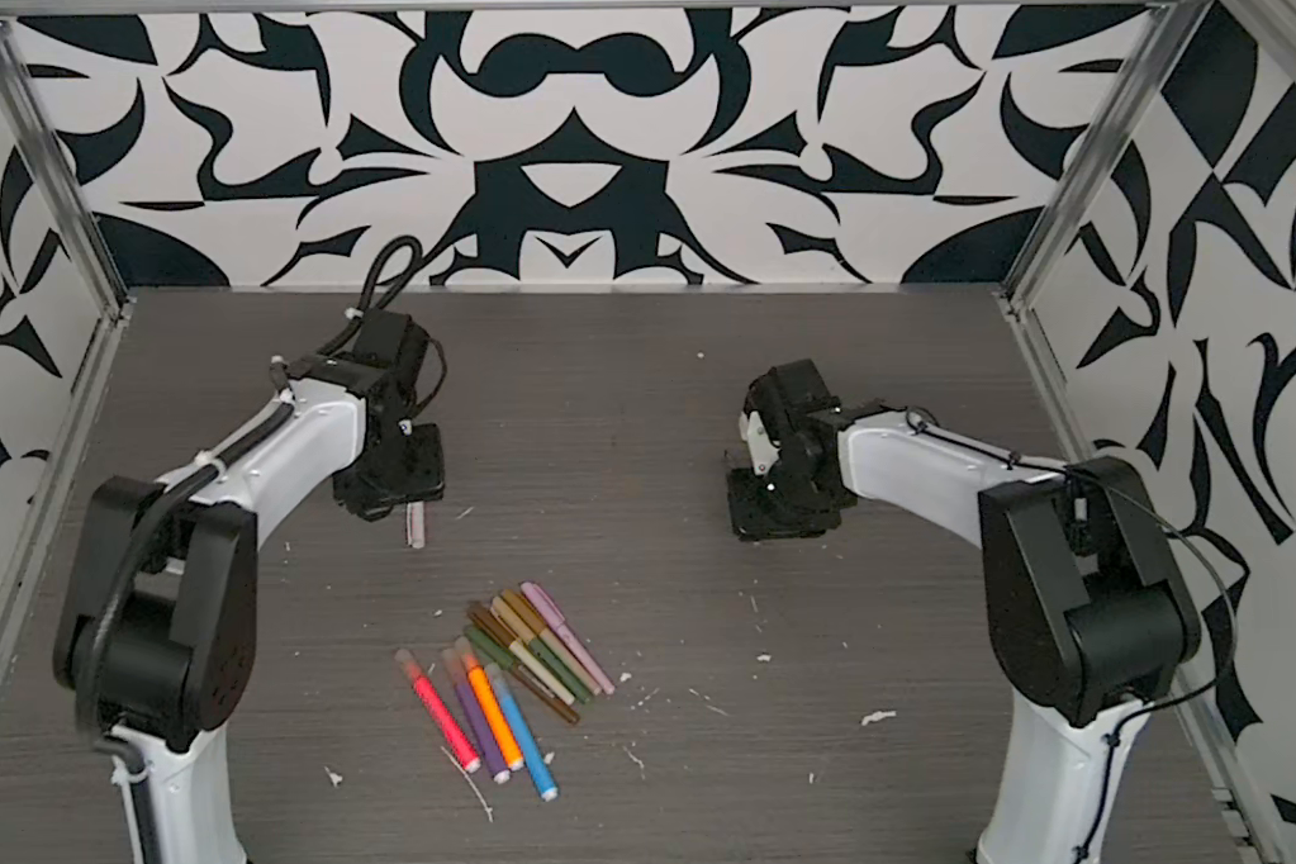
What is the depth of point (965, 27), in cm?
100.0
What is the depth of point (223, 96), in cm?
105.6
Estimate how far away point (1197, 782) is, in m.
0.863
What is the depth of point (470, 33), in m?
1.015
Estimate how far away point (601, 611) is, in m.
0.941
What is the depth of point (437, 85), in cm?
105.4
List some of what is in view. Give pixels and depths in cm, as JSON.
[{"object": "tan pen ochre cap", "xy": [507, 593], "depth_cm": 95.5}, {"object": "brown pen green cap", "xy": [497, 655], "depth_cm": 91.5}, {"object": "cream pen brown cap", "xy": [478, 612], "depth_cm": 94.3}]
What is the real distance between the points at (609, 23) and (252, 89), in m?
0.394
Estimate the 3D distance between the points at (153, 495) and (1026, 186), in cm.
105.5
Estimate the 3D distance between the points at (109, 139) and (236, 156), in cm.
14.3
